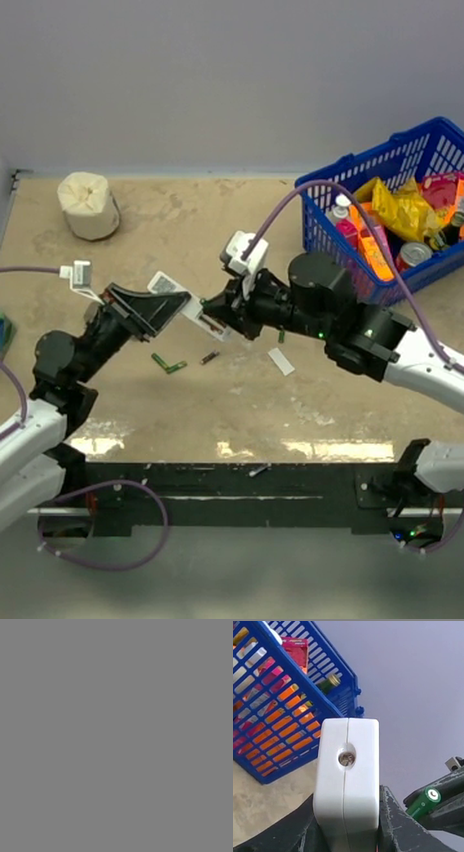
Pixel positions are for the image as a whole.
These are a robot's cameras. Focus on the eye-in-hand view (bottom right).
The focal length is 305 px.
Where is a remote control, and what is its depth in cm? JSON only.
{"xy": [345, 779], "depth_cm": 9.2}
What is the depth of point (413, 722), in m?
0.806
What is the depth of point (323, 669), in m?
0.796
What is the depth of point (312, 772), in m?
0.751
